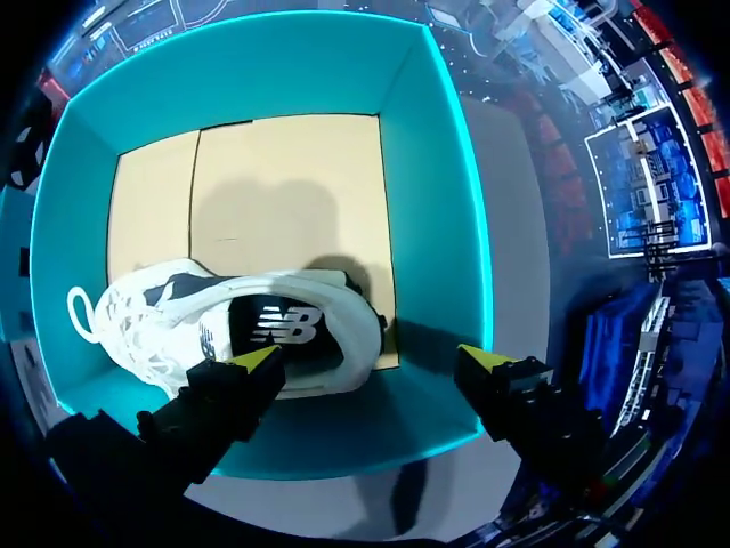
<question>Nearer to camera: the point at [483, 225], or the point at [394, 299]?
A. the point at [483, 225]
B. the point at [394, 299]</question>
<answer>A.</answer>
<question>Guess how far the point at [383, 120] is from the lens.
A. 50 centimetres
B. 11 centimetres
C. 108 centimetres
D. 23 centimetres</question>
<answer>D.</answer>
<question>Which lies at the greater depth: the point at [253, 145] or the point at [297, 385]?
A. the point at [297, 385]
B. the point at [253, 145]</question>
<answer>B.</answer>
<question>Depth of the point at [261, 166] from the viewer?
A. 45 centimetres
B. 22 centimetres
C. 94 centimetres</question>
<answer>B.</answer>
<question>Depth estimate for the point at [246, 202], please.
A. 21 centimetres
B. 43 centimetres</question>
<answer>A.</answer>
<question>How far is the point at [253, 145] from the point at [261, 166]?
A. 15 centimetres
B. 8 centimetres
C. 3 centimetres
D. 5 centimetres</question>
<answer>C.</answer>
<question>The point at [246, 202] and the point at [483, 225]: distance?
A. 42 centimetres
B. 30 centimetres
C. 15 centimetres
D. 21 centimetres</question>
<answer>D.</answer>
